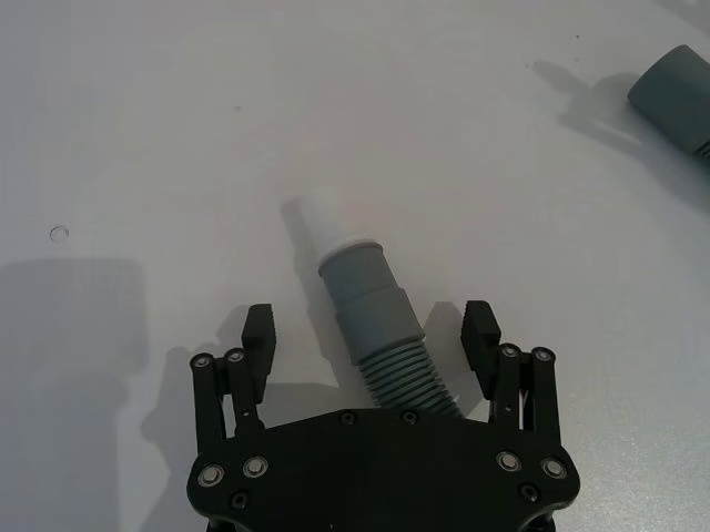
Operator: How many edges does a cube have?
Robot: A cube has twelve edges.
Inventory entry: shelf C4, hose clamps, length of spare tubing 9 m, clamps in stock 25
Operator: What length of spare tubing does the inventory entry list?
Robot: The entry lists 9 m of spare tubing.
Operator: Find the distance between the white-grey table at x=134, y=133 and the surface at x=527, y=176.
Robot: 169 mm
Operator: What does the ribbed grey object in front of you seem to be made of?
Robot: It seems to be made of plastic.
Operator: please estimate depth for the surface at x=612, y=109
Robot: 210 mm
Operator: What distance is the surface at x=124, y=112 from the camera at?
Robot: 182 mm
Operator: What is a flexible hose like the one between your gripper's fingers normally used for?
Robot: Carrying air or water
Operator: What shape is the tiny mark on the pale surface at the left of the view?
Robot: It is a small ring.
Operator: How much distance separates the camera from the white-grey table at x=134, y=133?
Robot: 179 mm
